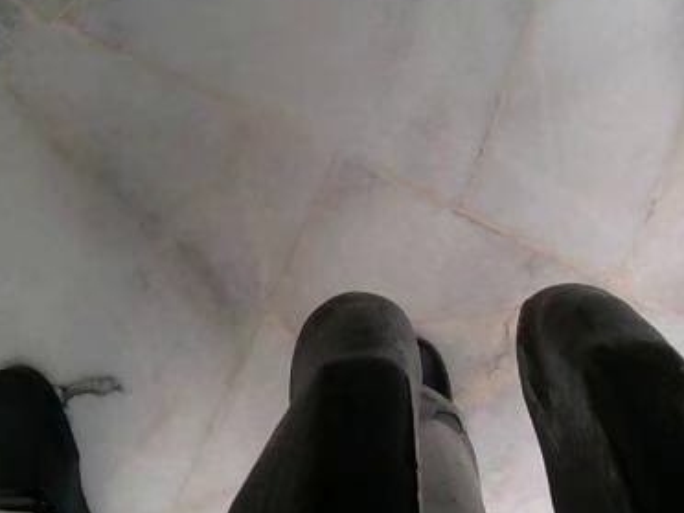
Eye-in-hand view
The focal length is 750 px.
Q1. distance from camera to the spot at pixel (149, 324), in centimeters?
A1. Roughly 65.1 cm

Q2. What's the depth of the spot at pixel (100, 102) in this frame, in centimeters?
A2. Roughly 65.7 cm

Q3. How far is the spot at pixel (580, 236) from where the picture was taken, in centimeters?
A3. Roughly 62.0 cm

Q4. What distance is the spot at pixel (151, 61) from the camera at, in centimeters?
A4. Roughly 65.3 cm

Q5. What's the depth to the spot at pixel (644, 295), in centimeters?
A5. Roughly 61.6 cm

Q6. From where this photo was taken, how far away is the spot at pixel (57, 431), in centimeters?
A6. Roughly 64.3 cm

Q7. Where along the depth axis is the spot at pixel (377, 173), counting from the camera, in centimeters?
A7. Roughly 63.6 cm

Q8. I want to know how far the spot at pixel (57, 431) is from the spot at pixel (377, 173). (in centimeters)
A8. Roughly 35.5 cm

